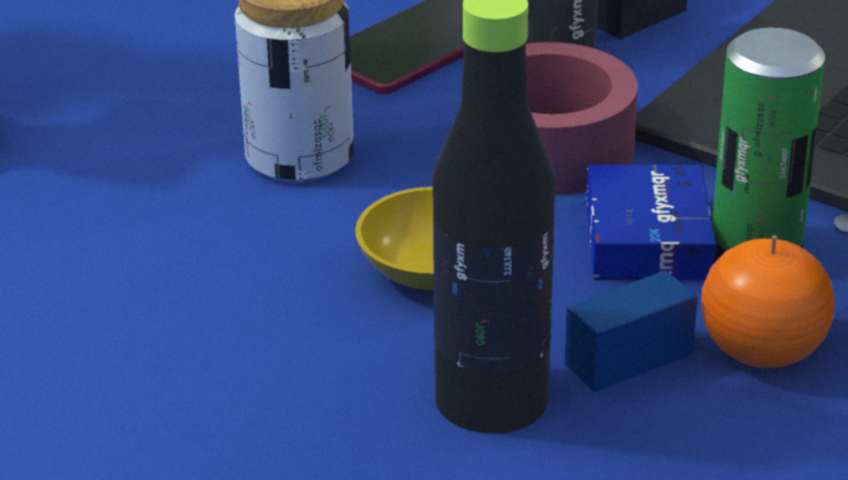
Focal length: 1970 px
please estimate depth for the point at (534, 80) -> 125.9cm
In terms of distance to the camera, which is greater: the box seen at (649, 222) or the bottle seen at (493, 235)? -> The box
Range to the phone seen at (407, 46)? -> 134.3cm
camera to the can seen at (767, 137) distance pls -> 107.5cm
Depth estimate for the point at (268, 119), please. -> 118.8cm
